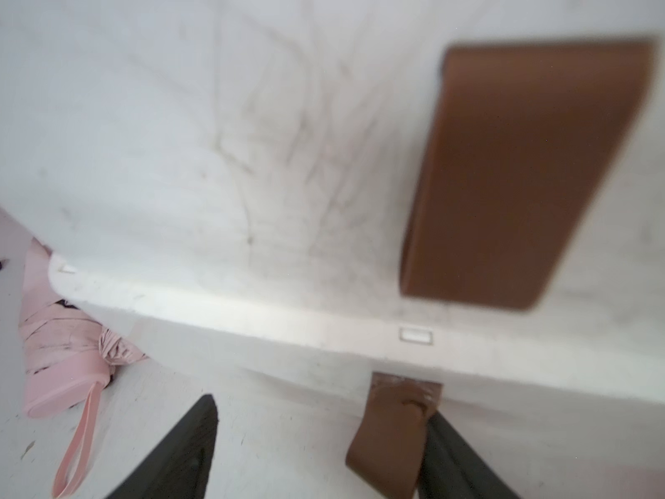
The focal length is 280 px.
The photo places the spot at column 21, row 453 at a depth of 19.1 centimeters.
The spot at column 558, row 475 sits 18.0 centimeters from the camera.
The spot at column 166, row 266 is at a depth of 7.2 centimeters.
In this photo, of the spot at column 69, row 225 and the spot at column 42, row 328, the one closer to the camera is the spot at column 69, row 225.
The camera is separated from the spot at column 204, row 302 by 8.0 centimeters.
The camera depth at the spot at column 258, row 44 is 3.6 centimeters.
